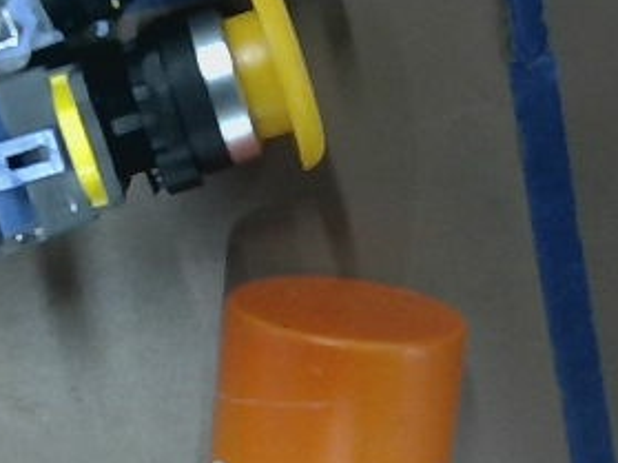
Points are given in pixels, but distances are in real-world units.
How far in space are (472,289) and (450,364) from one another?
40 mm

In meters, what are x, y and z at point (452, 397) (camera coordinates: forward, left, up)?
(0.191, -0.026, -0.030)

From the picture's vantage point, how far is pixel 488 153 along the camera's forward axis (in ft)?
0.720

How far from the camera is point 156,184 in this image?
0.615ft

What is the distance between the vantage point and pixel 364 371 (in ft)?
0.589

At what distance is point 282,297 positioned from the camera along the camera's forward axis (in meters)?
0.201

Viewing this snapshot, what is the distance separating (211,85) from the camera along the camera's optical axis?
0.589ft

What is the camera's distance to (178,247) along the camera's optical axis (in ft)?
0.711

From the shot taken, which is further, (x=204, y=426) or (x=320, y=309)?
(x=204, y=426)

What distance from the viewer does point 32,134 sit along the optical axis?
0.174 metres

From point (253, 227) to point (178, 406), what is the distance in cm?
4.3

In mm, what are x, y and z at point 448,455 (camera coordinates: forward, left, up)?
(195, -26, -41)

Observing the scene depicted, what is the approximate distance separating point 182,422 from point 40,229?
0.064 m

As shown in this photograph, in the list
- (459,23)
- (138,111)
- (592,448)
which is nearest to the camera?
(138,111)

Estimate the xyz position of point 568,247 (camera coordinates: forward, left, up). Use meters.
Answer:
(0.225, -0.055, -0.003)

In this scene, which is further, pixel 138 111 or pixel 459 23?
pixel 459 23

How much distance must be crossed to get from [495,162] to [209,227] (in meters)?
0.062

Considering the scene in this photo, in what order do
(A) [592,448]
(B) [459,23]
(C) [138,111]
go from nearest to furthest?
1. (C) [138,111]
2. (B) [459,23]
3. (A) [592,448]

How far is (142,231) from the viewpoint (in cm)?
21.5

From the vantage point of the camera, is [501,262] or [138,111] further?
[501,262]

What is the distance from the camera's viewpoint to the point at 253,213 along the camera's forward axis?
0.712ft

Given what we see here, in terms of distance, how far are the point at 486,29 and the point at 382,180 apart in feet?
0.123

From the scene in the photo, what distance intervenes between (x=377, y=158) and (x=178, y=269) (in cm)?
4.8
